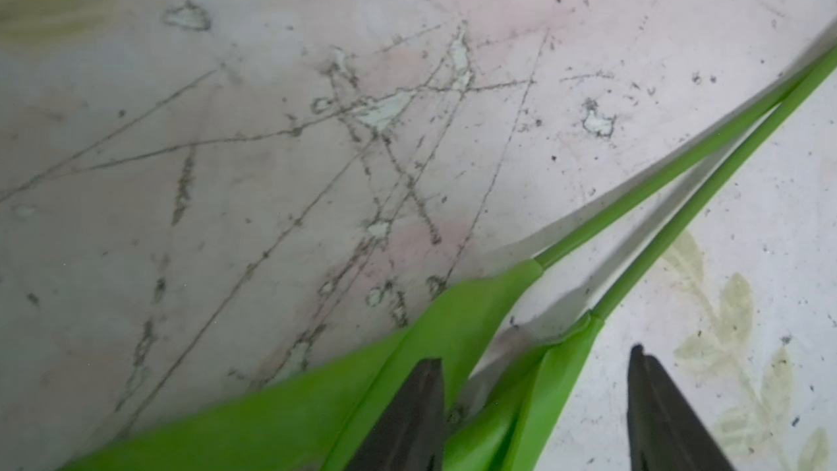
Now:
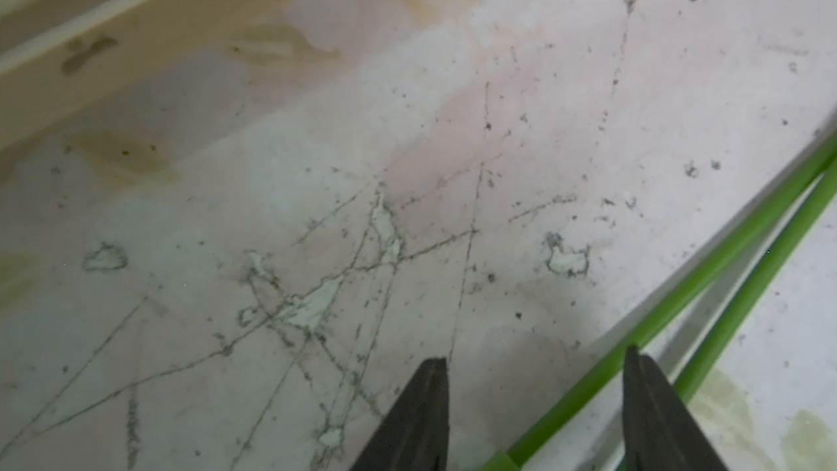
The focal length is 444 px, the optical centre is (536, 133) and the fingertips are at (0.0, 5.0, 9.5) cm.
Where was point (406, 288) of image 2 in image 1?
[469, 115]
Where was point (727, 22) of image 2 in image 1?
out of view
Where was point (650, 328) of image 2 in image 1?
[647, 189]
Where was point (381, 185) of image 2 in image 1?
[463, 22]
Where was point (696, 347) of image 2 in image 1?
[676, 211]
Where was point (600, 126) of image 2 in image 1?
[640, 26]
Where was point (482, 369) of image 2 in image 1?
[518, 195]
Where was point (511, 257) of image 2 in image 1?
[557, 110]
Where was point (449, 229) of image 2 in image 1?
[513, 74]
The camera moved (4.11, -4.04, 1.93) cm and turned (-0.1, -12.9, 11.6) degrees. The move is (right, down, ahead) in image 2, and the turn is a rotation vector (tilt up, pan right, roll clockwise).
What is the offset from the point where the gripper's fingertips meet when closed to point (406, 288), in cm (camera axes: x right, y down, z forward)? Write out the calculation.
In image 1: (469, 115)
Lens distortion: small
Corrected for the turn = (469, 115) rotated by (0.1, 12.9, -11.6) degrees = (567, 118)
Disparity in y = 118 - 288 = -170 px
Pixels from centre = 118 - 133 = -15 px
Depth = (focal length × move down - pixels from centre × move ahead) / disparity = (444 × (-4.04) - (-15) × 1.93) / (-170) = (-1793.76 - (-28.95)) / (-170) = -1764.81 / (-170) = 10.4 cm
Right of the camera ≈ -3.0 cm
Down from the camera ≈ 3.4 cm
Offset = (right, down, depth) - fingertips = (-3.0, 3.4, 10.4) - (0.0, 5.0, 9.5) = (-3.0, -1.6, 0.9) cm
Would the fingertips close on that exact spot? no
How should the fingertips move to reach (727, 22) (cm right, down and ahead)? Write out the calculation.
In image 1: out of view, so can't triangulate
Depth ≈ 11.6 cm
Right of the camera ≈ 5.0 cm
Down from the camera ≈ -2.7 cm
Offset = (right, down, depth) - fingertips = (5.0, -2.7, 11.6) - (0.0, 5.0, 9.5) = (5.0, -7.7, 2.1) cm
Would the fingertips close on that exact spot? no
